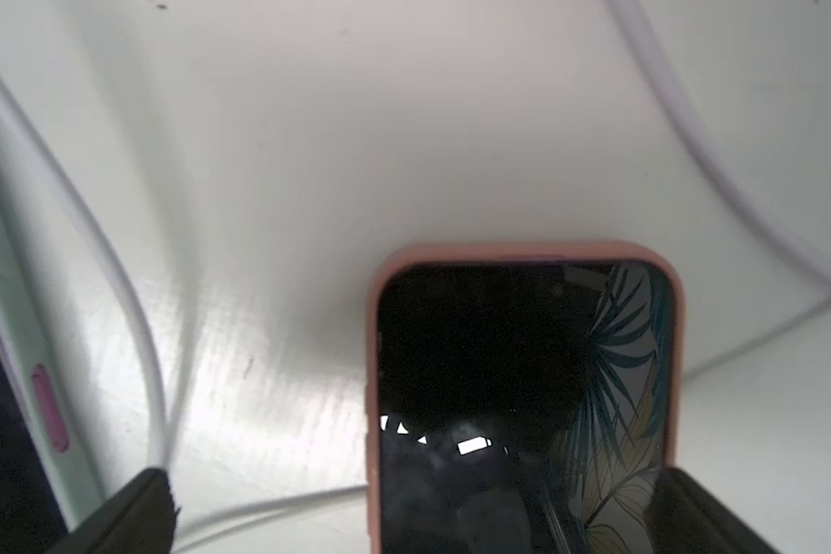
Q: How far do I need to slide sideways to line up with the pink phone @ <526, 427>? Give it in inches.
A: 1.1 right
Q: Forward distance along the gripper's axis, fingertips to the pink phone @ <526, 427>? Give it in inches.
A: 1.0
